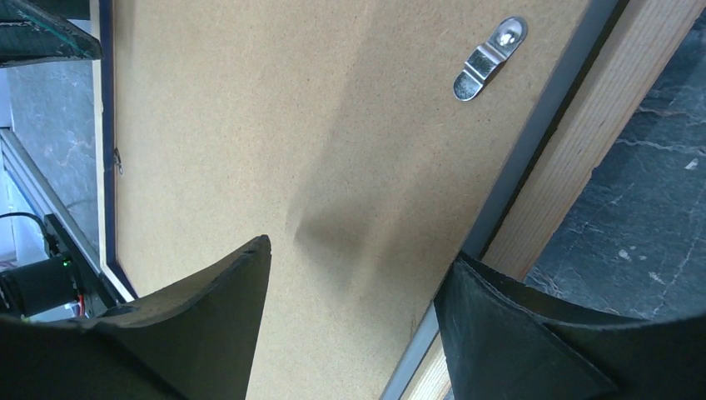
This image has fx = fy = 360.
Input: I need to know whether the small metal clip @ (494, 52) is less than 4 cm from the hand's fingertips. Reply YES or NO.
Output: NO
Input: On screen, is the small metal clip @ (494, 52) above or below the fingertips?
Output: above
